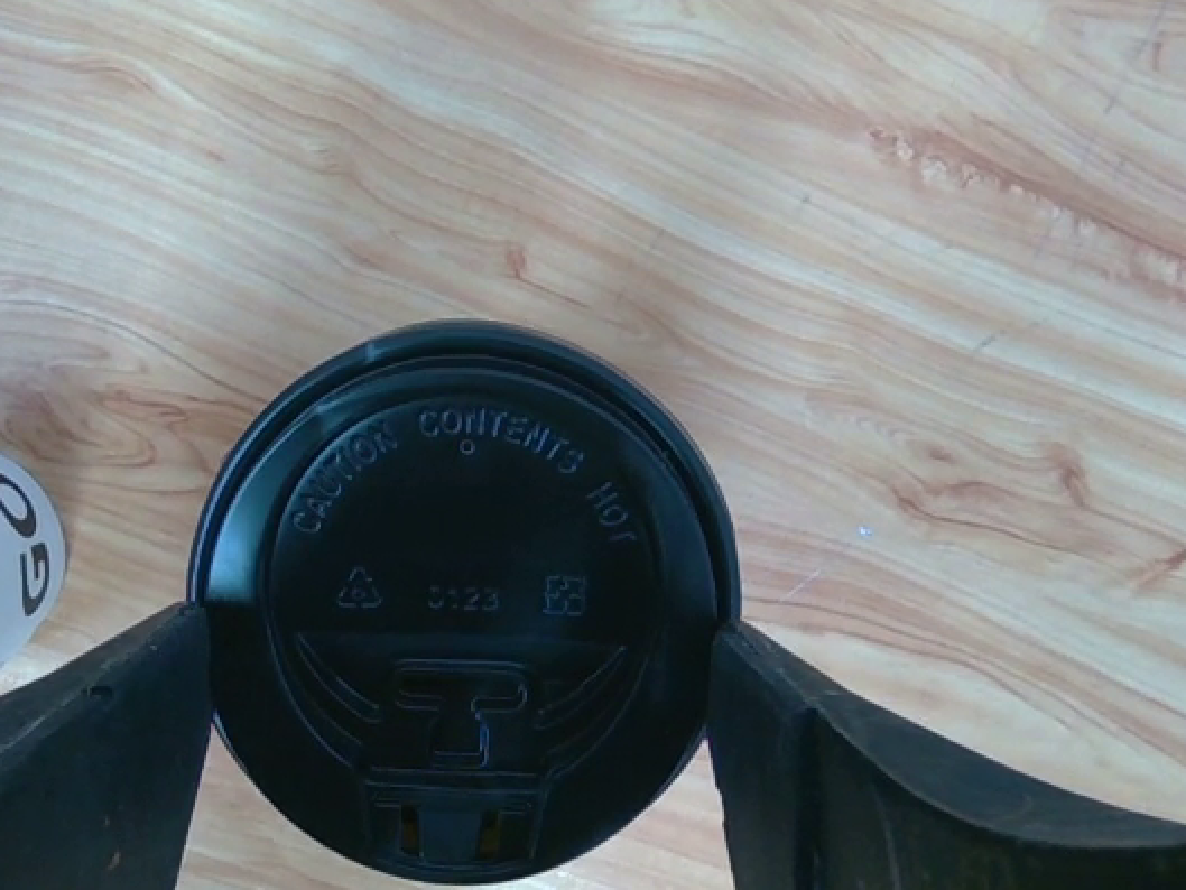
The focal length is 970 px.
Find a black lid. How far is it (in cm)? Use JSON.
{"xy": [462, 561], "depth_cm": 14.3}
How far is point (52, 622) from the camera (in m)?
0.266
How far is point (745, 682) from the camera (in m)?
0.121
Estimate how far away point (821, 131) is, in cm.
24.8
